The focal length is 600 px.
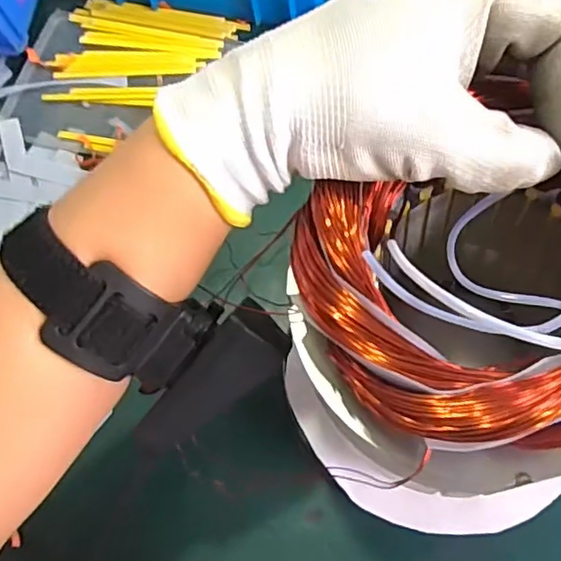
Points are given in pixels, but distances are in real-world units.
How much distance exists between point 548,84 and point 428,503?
9.38 inches

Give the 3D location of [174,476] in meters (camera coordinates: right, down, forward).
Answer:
(-0.055, 0.112, 0.337)

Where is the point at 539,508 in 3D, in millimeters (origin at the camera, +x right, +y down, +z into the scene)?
(149, 130, 315)

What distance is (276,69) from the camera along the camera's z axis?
0.195 meters

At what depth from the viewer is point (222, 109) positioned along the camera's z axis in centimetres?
19.9

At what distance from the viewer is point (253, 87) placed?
0.643ft

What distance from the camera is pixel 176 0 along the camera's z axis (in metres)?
0.498

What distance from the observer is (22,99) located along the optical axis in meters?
0.495

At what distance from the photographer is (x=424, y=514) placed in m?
0.327

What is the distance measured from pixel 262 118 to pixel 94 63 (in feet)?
1.165

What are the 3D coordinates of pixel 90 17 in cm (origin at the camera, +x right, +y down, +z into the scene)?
(-14.7, -21.0, 52.0)

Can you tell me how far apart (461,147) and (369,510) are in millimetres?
227

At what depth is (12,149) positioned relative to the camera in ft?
1.553

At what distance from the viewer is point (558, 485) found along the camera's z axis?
0.317 meters

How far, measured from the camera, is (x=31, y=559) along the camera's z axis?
363mm
